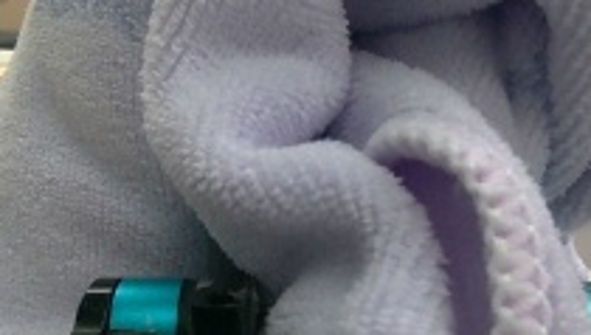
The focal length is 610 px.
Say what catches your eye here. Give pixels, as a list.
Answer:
- towel (358,170)

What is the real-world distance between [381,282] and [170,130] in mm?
32

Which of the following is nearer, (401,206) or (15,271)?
(401,206)

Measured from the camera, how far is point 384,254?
0.221 feet

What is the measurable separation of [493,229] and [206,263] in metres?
0.049

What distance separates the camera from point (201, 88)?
7.8 cm

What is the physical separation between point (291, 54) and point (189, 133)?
0.017 m

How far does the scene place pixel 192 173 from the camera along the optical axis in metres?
0.074

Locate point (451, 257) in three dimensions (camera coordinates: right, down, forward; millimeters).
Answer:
(17, 10, 67)

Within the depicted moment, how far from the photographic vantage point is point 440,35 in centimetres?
8.6

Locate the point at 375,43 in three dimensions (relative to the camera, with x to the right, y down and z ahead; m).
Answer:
(0.011, -0.018, 0.090)

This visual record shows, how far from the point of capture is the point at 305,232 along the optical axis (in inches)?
2.82

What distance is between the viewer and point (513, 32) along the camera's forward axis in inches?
3.34

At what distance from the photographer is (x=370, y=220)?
0.225 ft

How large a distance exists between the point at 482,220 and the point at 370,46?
0.115 ft

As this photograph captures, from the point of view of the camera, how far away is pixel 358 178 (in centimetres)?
7.0
